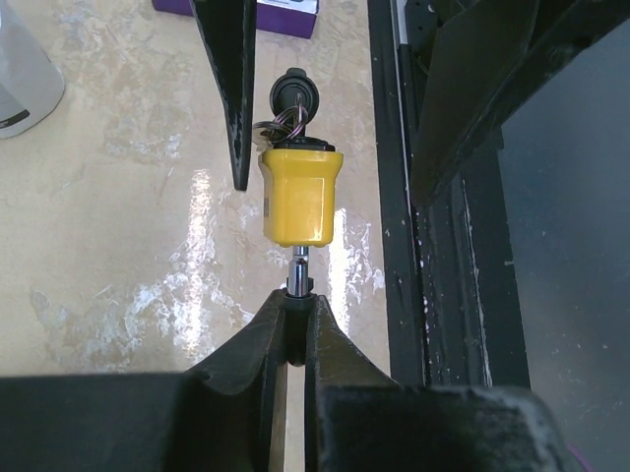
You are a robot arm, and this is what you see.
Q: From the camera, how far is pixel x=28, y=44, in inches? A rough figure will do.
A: 13
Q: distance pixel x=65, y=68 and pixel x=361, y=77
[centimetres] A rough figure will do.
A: 33
